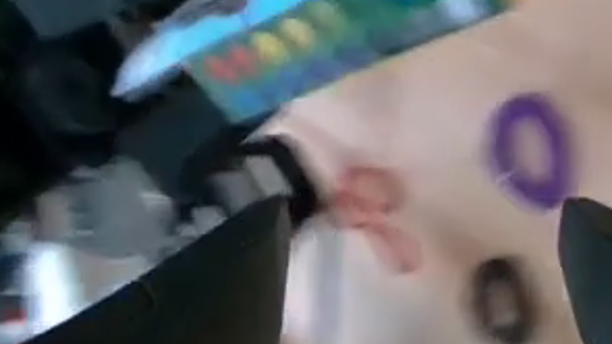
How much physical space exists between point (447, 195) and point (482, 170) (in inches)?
1.47

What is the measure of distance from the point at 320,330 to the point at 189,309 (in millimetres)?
517

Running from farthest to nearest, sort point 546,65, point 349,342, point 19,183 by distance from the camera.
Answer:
point 349,342
point 546,65
point 19,183

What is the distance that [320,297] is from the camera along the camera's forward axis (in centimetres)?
55.8

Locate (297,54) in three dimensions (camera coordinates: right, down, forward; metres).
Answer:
(-0.001, -0.023, 0.132)

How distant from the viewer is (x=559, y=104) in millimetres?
298

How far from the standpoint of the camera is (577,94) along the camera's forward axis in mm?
288

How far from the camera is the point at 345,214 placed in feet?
1.609

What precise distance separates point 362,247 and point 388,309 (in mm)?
46

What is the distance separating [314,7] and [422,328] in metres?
0.353

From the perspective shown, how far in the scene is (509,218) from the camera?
34.4cm

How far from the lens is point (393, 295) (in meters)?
0.460

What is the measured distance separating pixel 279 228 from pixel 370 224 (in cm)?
37.1

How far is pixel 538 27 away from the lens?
297mm

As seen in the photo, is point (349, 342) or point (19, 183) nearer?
point (19, 183)

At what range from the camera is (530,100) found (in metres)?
0.313

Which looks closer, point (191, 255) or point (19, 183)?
point (191, 255)

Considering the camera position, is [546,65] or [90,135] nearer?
[90,135]

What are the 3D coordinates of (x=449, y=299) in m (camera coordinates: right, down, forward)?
(0.087, 0.077, 0.407)

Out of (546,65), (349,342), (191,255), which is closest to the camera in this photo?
(191,255)

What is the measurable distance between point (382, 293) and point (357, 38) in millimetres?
369

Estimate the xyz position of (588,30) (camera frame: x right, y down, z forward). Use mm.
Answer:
(121, -60, 274)

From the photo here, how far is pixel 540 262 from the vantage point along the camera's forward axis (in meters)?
0.333
